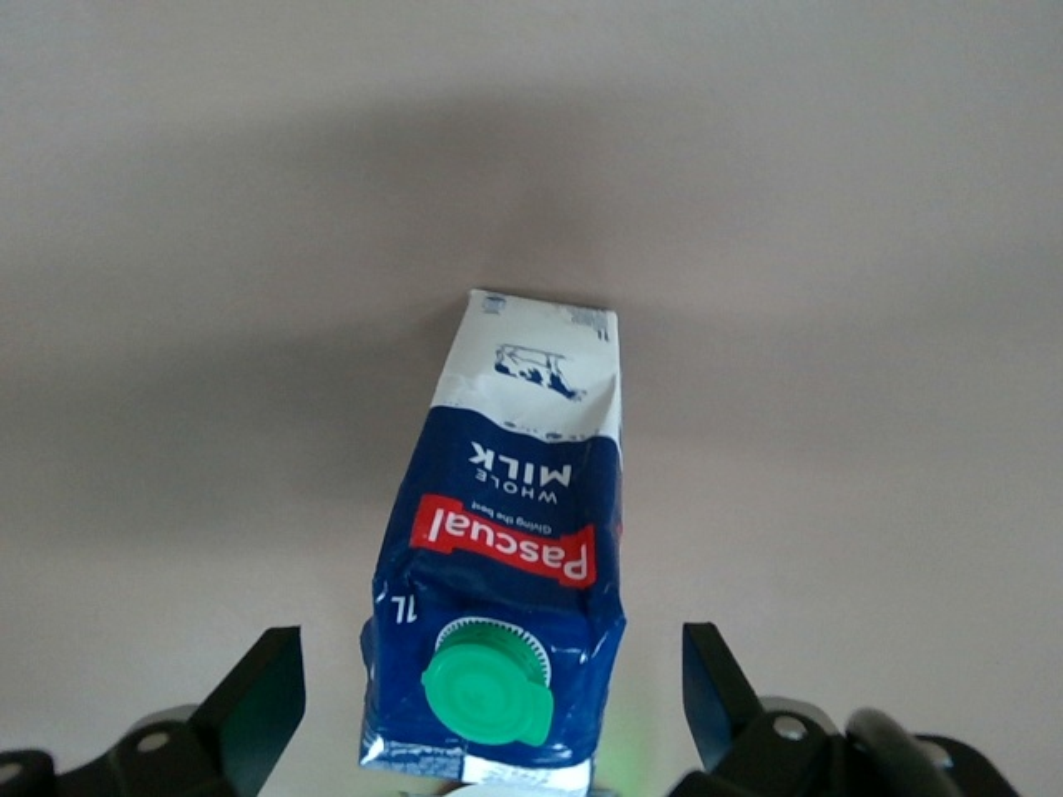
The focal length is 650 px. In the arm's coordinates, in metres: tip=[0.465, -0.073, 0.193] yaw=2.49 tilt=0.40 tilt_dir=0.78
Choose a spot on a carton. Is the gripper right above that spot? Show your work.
Carton: at (507, 532)
Spot straight below the gripper: (493, 627)
Error right in the picture: about 0.001 m
Error up in the picture: about 0.005 m
Picture right, in the arm's axes = (cos(yaw), sin(yaw)) = (cos(2.49), sin(2.49)) = (-0.795, 0.606)
Picture up, in the arm's axes = (-sin(yaw), cos(yaw)) = (-0.606, -0.795)
Move = error right * picture right + error up * picture up = 0.001 * (-0.795, 0.606) + 0.005 * (-0.606, -0.795) = (-0.004, -0.003) m
Target = tip + move = (0.465, -0.073) + (-0.004, -0.003) = (0.461, -0.076) m
Distance to move = sqrt((-0.004)^2 + (-0.003)^2) = 0.005 m
Lined up (within 0.02 m)? 0.005 < 0.02, so yes
